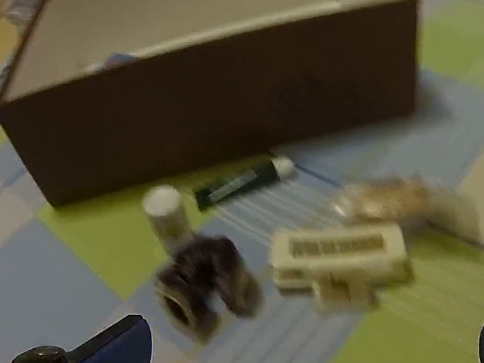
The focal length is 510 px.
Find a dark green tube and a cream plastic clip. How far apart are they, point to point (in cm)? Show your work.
Dark green tube: at (244, 179), depth ≈ 38.5 cm
Cream plastic clip: at (338, 256), depth ≈ 30.6 cm
Difference across the image ≈ 8.5 cm
Depth difference = 38.5 − 30.6 = 7.9 cm
Total distance = √(difference across the image² + depth difference²) = √(8.5² + 7.9²) = 11.6 cm
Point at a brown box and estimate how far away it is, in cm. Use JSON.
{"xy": [210, 112], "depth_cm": 37.0}
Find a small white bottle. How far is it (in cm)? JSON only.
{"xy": [167, 216], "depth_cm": 32.1}
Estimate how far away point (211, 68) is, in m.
0.341
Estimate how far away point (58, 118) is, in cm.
33.3
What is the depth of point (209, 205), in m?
0.380
